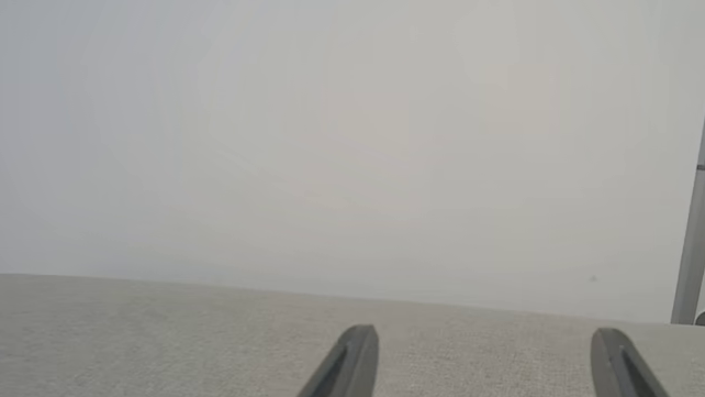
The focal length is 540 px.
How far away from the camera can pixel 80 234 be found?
89.3 centimetres

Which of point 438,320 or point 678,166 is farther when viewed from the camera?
point 678,166

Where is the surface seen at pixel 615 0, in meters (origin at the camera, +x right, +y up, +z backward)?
(0.262, 0.202, -0.538)

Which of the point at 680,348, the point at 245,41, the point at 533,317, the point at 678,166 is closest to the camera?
the point at 680,348

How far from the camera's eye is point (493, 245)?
2.153 feet

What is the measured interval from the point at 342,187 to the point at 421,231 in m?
0.11

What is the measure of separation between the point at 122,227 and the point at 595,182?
657mm

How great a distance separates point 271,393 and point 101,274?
637 mm

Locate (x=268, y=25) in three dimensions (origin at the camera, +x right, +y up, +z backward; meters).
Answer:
(-0.090, 0.191, -0.689)

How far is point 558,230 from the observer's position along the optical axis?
621 millimetres

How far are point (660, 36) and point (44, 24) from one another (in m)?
0.74

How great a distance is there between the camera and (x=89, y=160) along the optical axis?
0.84m

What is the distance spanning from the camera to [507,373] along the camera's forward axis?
1.126ft

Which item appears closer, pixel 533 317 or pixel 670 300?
pixel 533 317

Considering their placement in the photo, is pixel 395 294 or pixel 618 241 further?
pixel 395 294

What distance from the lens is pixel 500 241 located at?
653mm

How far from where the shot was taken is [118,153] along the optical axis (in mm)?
823

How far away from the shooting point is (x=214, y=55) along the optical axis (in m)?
0.73

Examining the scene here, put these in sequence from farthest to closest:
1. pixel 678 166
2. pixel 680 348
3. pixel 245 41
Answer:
1. pixel 245 41
2. pixel 678 166
3. pixel 680 348

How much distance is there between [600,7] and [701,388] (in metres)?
0.40

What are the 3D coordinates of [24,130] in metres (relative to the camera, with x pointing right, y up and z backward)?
(-0.439, 0.085, -0.870)

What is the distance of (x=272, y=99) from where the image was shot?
2.344 feet

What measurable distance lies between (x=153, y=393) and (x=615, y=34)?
1.724 feet
